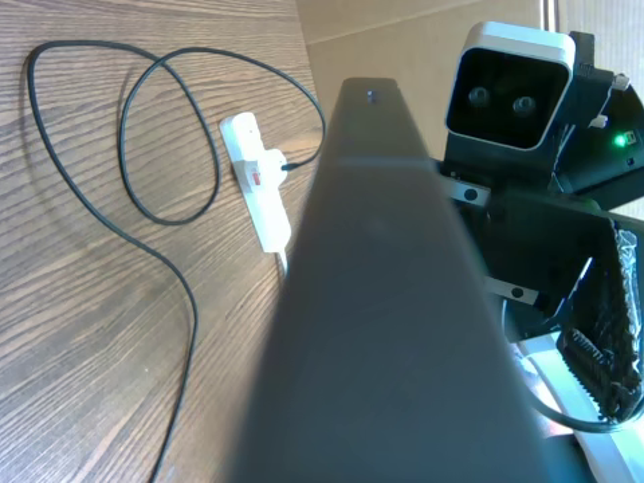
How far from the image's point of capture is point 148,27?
1.591 feet

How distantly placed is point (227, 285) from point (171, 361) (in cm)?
13.2

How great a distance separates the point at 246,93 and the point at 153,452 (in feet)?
1.615

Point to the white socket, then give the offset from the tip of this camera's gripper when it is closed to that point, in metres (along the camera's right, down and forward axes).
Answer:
(255, 172), offset (-0.093, -0.129, 0.510)

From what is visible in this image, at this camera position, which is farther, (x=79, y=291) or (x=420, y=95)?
(x=420, y=95)

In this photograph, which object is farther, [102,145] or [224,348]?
[224,348]

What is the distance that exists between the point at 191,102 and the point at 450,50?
1.657ft

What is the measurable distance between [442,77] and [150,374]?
27.71 inches

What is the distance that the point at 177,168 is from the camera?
0.513 meters

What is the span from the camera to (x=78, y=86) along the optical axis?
402 millimetres

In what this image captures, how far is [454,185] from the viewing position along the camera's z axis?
211 millimetres

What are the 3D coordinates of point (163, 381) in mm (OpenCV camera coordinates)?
(-169, 149, 467)

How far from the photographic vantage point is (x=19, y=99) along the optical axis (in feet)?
1.156

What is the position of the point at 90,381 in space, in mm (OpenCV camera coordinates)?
(-206, 125, 391)

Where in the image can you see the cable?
(165, 149)

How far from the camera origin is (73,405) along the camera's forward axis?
1.226 ft

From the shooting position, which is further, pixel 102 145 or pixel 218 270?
pixel 218 270

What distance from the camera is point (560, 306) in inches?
8.26

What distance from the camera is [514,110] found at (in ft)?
0.581
